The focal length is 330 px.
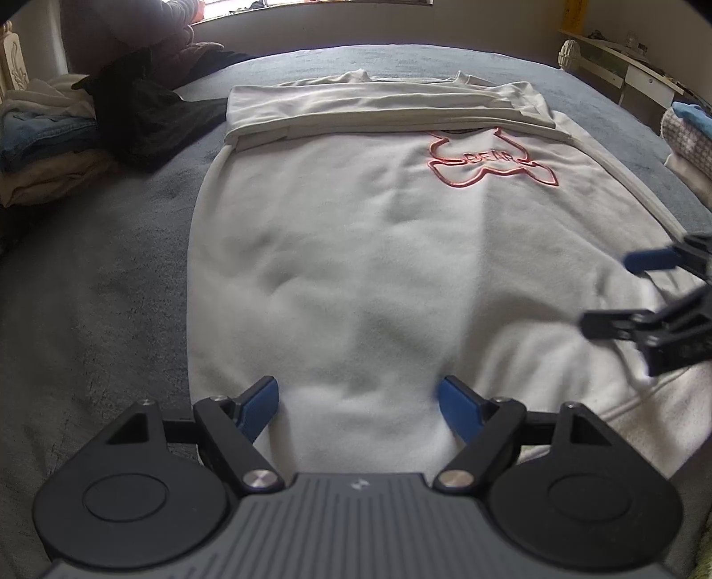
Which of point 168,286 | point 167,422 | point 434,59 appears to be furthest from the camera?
point 434,59

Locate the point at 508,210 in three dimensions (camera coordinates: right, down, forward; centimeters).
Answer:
(11.4, -7.2, 22.6)

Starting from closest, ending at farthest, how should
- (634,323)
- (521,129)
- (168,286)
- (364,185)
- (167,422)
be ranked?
(167,422), (634,323), (168,286), (364,185), (521,129)

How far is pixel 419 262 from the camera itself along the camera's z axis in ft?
0.646

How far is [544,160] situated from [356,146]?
204 mm

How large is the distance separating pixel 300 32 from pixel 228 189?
142.8 centimetres

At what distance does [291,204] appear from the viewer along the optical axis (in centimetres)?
23.6

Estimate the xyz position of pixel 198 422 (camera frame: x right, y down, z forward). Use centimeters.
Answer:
(-4.6, 3.4, 8.4)

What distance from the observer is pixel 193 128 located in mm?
332

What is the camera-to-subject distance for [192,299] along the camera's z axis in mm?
180

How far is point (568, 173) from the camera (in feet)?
0.912

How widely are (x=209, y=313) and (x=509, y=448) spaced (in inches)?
6.48

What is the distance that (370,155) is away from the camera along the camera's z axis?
0.902 feet

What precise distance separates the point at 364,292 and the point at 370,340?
0.099 feet

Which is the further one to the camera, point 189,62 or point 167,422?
point 189,62

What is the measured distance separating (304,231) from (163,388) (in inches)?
5.24

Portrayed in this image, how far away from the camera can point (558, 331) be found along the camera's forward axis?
0.171 m

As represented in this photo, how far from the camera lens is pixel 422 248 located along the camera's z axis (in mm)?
205

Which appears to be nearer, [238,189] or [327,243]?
[327,243]

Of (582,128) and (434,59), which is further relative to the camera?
(434,59)

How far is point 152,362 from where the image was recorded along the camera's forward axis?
164 mm

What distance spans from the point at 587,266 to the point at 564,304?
5.0cm

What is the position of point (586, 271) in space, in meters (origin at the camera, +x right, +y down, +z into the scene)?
(0.164, -0.025, 0.198)
